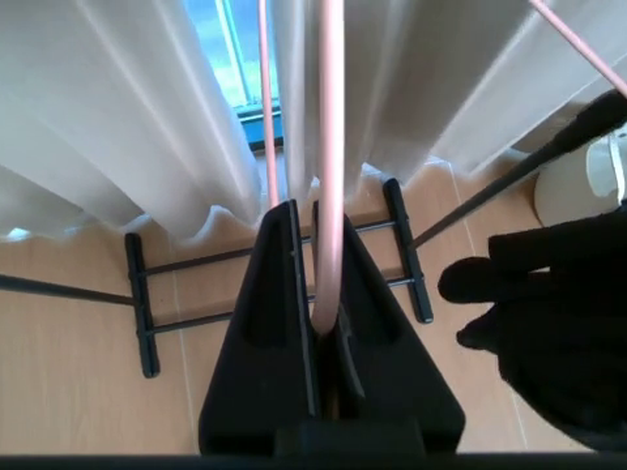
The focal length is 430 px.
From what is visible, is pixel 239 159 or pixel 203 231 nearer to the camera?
pixel 239 159

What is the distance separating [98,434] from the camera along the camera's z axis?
1.079 metres

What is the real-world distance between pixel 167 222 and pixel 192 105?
0.487m

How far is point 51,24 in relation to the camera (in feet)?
1.398

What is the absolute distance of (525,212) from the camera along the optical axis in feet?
4.155

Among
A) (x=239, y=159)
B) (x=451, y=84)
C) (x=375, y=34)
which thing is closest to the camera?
(x=375, y=34)

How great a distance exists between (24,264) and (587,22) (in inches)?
55.13

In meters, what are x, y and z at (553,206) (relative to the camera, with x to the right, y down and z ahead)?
(0.607, -0.072, 1.141)

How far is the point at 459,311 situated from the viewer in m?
1.191

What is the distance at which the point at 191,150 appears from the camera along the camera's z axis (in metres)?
0.794

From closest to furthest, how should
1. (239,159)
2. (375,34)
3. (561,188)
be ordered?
(375,34), (239,159), (561,188)

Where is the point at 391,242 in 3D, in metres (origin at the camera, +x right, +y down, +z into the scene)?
(0.215, 0.020, 1.227)

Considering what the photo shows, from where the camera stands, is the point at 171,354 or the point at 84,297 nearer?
the point at 84,297

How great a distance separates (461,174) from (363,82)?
71.3 cm

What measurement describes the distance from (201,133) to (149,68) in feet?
0.636

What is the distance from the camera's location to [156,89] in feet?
1.863

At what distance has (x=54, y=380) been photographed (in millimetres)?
1111

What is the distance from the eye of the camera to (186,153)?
810 millimetres

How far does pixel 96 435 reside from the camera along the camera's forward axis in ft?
3.537

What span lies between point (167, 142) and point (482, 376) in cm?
97.7

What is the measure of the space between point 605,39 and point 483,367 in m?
0.842

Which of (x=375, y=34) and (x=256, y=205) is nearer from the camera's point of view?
(x=375, y=34)

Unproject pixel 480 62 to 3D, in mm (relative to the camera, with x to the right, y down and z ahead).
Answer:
(235, -247, 627)
